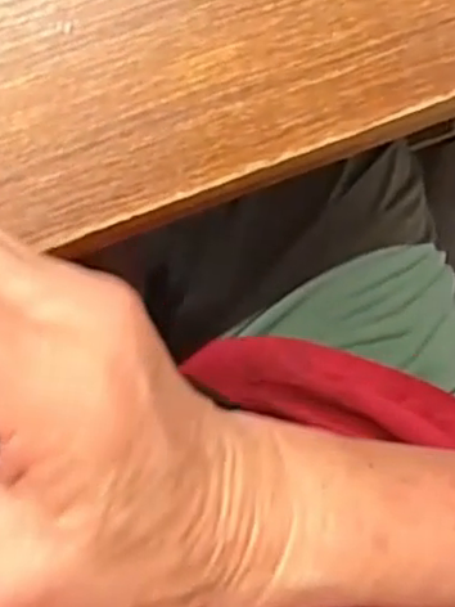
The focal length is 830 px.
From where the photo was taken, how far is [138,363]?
0.646ft

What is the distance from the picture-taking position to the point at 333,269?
40.6cm

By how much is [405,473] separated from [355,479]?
0.066ft

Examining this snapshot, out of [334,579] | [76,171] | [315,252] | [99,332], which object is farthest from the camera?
[315,252]

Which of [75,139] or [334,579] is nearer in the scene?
[334,579]

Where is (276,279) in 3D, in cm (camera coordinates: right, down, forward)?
(2.4, -1.2, 40.7)

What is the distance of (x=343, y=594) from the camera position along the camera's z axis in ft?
0.800

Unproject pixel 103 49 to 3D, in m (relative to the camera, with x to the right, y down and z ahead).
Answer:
(-0.043, -0.089, 0.282)

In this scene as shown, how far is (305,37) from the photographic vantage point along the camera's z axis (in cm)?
29.4

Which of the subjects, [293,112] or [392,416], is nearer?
[293,112]

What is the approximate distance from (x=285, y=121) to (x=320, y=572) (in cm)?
14.7

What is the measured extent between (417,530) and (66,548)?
0.110 meters

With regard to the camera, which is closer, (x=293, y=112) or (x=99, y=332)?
(x=99, y=332)

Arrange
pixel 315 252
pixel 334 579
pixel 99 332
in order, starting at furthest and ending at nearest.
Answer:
pixel 315 252 > pixel 334 579 > pixel 99 332

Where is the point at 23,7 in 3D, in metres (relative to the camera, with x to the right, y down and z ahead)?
(-0.071, -0.103, 0.278)

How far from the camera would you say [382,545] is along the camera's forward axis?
9.71 inches

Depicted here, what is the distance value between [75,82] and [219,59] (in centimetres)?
5.2

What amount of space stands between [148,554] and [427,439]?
23.3cm

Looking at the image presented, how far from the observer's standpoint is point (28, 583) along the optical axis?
192 mm

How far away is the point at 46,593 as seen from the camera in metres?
0.195

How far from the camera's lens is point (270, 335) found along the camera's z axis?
41.2 cm

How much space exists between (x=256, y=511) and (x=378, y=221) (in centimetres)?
21.5

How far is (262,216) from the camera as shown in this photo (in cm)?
40.1
